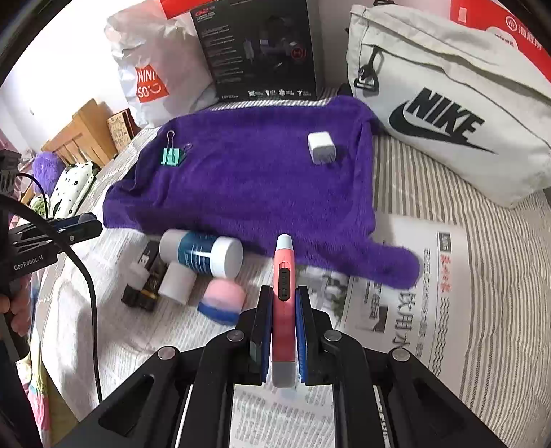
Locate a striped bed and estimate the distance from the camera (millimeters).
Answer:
[442, 193], 206 millimeters

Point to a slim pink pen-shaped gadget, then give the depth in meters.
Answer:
[284, 279], 0.117 meters

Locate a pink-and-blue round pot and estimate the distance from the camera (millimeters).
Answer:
[222, 304], 163 millimeters

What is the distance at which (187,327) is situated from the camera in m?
0.173

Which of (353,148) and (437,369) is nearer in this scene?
(437,369)

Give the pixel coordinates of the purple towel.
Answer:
(251, 185)

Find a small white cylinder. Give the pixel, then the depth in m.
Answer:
(177, 281), 0.175 m

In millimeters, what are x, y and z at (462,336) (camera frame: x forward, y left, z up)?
(116, -155, -91)

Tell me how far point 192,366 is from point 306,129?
0.300 m

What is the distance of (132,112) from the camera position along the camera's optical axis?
0.421m

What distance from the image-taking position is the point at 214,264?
0.567ft

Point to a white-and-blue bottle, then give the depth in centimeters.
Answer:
(202,252), 17.6 centimeters

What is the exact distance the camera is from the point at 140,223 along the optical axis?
234mm

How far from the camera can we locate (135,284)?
184 mm

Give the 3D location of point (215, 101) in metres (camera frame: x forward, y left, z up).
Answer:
(0.426, 0.135, 0.271)

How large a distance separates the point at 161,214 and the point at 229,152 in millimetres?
136

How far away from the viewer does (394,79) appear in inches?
7.88

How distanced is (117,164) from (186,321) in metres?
0.418

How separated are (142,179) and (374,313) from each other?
344 millimetres

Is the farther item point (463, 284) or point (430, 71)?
point (430, 71)

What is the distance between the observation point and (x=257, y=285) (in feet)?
0.615

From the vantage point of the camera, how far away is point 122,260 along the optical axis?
0.234 meters
